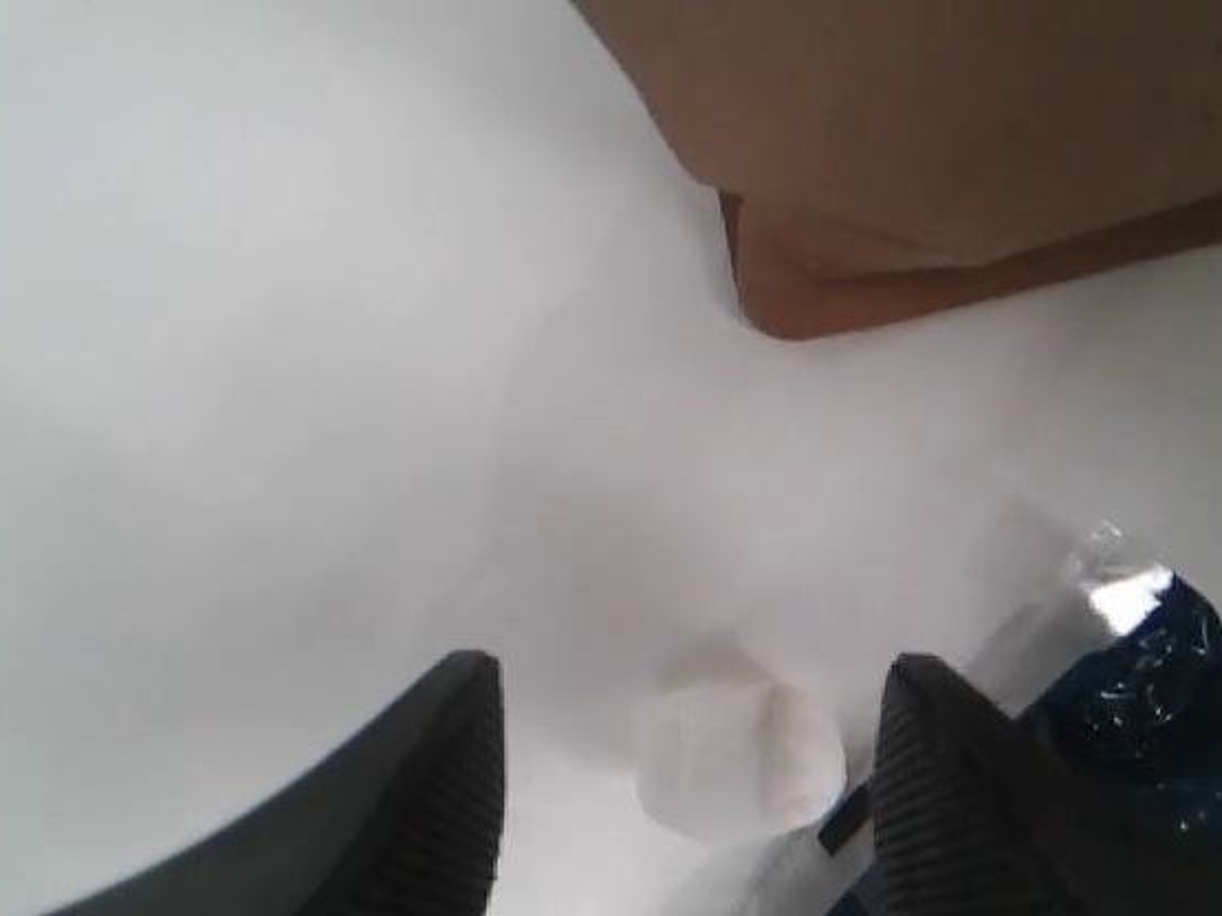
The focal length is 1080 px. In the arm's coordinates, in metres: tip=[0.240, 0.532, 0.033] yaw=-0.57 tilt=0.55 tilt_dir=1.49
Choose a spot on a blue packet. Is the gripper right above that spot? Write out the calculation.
Blue packet: pixel (1209, 727)
Where the gripper would land: (757, 747)
Error right in the picture ≈ 0.058 m
Error up in the picture ≈ 0.006 m
Picture right, in the arm's axes = (cos(yaw), sin(yaw)) = (cos(-0.57), sin(-0.57)) = (0.842, -0.540)
Picture up, in the arm's axes = (-sin(yaw), cos(yaw)) = (0.540, 0.842)
Move = error right * picture right + error up * picture up = 0.058 * (0.842, -0.540) + 0.006 * (0.540, 0.842) = (0.052, -0.026) m
Target = tip + move = (0.240, 0.532) + (0.052, -0.026) = (0.292, 0.506) m
Length of the move = sqrt(0.052^2 + (-0.026)^2) = 0.058 m
Lined up (within 0.02 m)? 0.058 >= 0.02, so no
